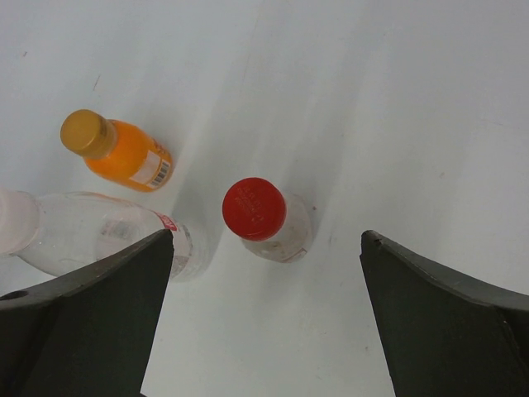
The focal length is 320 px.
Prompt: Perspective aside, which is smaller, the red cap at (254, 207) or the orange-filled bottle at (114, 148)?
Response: the red cap

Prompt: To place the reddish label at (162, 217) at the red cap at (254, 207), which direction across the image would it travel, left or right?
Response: right

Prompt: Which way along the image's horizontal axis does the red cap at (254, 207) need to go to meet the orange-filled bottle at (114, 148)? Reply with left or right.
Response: left

